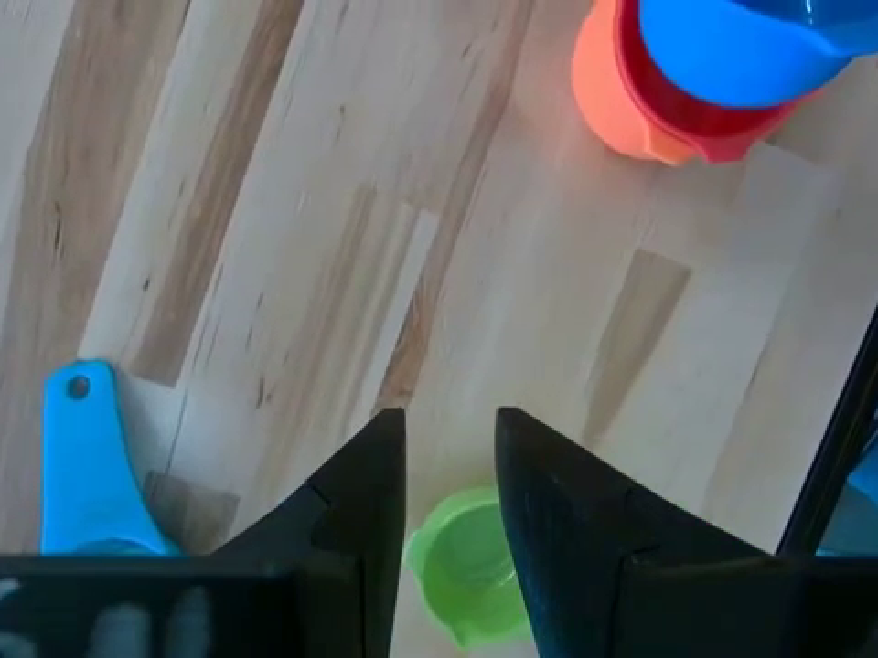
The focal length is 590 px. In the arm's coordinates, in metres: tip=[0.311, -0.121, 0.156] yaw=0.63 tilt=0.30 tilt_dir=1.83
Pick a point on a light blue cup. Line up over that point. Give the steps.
Light blue cup: pixel (774, 66)
Where the gripper would land: (385, 352)
Gap right in the image ≈ 0.104 m
Gap up in the image ≈ 0.092 m
Image right, in the arm's axes = (cos(yaw), sin(yaw)) = (cos(0.63), sin(0.63)) = (0.808, 0.589)
Image up, in the arm's axes = (-sin(yaw), cos(yaw)) = (-0.589, 0.808)
Move = gap right · image right + gap up · image up = 0.104 · (0.808, 0.589) + 0.092 · (-0.589, 0.808) = (0.030, 0.136) m
Target = tip + move = (0.311, -0.121) + (0.030, 0.136) = (0.341, 0.015) m
Distance to move = √(0.030² + 0.136²) = 0.139 m
Lined up before moving (within 0.02 m)? 0.139 ≥ 0.02, so no
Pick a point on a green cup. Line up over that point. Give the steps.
Green cup: pixel (458, 549)
Where the gripper would land: (385, 352)
Gap right in the image ≈ 0.032 m
Gap up in the image ≈ -0.092 m
Image right, in the arm's axes = (cos(yaw), sin(yaw)) = (cos(0.63), sin(0.63)) = (0.808, 0.589)
Image up, in the arm's axes = (-sin(yaw), cos(yaw)) = (-0.589, 0.808)
Move = gap right · image right + gap up · image up = 0.032 · (0.808, 0.589) + (-0.092) · (-0.589, 0.808) = (0.080, -0.055) m
Target = tip + move = (0.311, -0.121) + (0.080, -0.055) = (0.391, -0.176) m
Distance to move = √(0.080² + (-0.055)²) = 0.097 m
Lined up before moving (within 0.02 m)? 0.097 ≥ 0.02, so no
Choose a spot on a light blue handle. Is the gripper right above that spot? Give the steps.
Light blue handle: pixel (96, 518)
Where the gripper would land: (385, 352)
Gap right in the image ≈ -0.122 m
Gap up in the image ≈ -0.065 m
Image right, in the arm's axes = (cos(yaw), sin(yaw)) = (cos(0.63), sin(0.63)) = (0.808, 0.589)
Image up, in the arm's axes = (-sin(yaw), cos(yaw)) = (-0.589, 0.808)
Move = gap right · image right + gap up · image up = -0.122 · (0.808, 0.589) + (-0.065) · (-0.589, 0.808) = (-0.060, -0.124) m
Target = tip + move = (0.311, -0.121) + (-0.060, -0.124) = (0.251, -0.245) m
Distance to move = √((-0.060)² + (-0.124)²) = 0.138 m
Lined up (within 0.02 m)? 0.138 ≥ 0.02, so no
